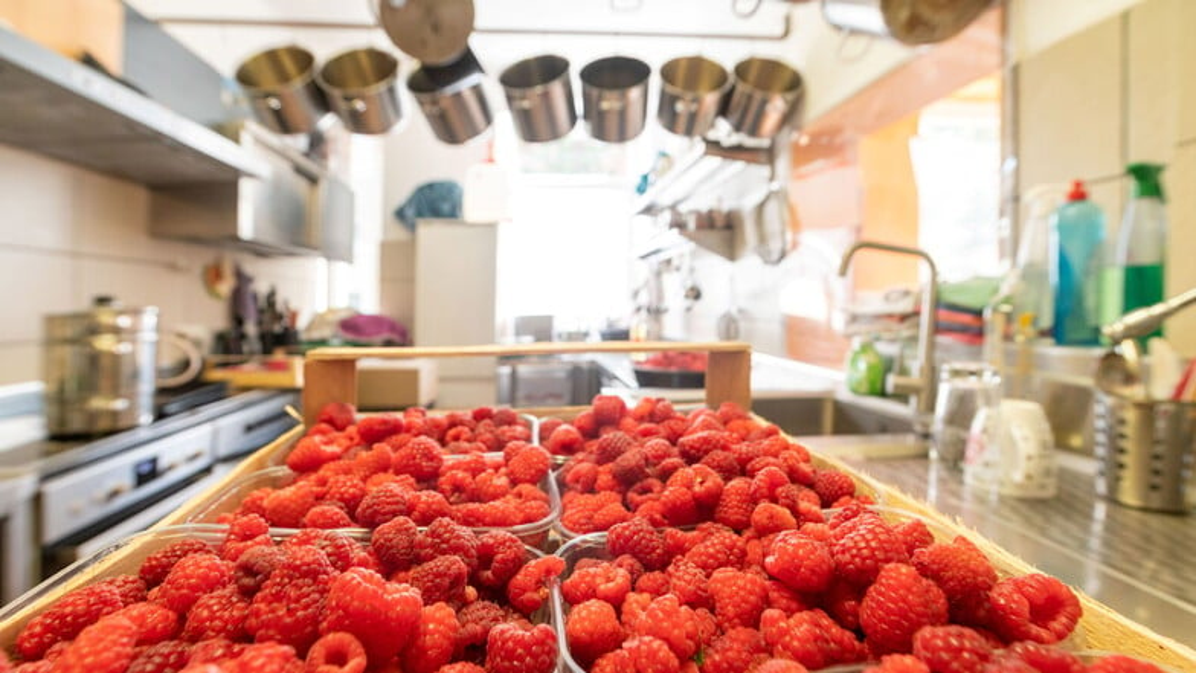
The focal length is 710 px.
<question>What's your best estimate of how long the dish soap bottle at (1138, 247) is in centimeters? Round it. Digits only.</question>
<answer>25</answer>
<question>Tell me the distance from the viewpoint to the dish soap bottle at (1138, 247). Answer in centimeters. Round it. Digits only.</question>
<answer>102</answer>
